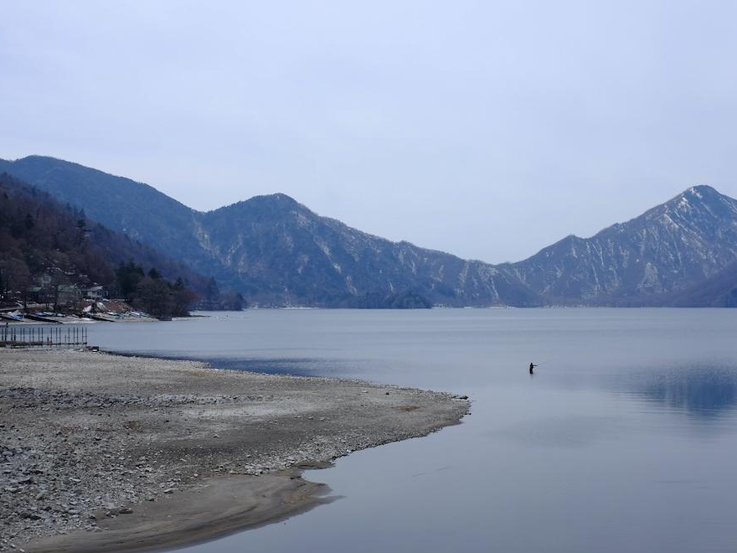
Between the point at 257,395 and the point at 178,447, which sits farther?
the point at 257,395

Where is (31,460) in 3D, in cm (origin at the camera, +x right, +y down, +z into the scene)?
(-1145, 628, 2580)

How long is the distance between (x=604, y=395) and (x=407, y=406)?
19369 millimetres

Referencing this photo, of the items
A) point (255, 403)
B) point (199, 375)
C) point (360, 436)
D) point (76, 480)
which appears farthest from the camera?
point (199, 375)

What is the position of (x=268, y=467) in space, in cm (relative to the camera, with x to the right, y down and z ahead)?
(-375, 723, 2794)

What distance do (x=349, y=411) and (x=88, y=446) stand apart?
16553 millimetres

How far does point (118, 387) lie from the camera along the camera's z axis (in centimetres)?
5123

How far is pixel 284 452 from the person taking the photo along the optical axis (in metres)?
30.6

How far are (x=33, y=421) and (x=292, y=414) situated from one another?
1267cm

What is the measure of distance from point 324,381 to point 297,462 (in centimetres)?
3045

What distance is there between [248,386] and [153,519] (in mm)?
32881

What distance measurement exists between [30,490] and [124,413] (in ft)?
54.8

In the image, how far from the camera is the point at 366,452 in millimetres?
32603

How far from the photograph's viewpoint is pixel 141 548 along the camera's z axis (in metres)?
19.3

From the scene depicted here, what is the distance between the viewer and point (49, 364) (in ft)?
232

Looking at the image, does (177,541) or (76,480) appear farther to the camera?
(76,480)

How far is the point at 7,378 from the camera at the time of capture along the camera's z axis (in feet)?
183

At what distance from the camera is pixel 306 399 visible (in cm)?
4744

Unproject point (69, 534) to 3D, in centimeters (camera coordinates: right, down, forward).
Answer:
(-787, 681, 1991)

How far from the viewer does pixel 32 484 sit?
2297 centimetres

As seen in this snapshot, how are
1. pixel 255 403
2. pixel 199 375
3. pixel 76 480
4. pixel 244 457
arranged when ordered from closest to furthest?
1. pixel 76 480
2. pixel 244 457
3. pixel 255 403
4. pixel 199 375

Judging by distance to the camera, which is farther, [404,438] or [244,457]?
[404,438]

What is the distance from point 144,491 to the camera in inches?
935
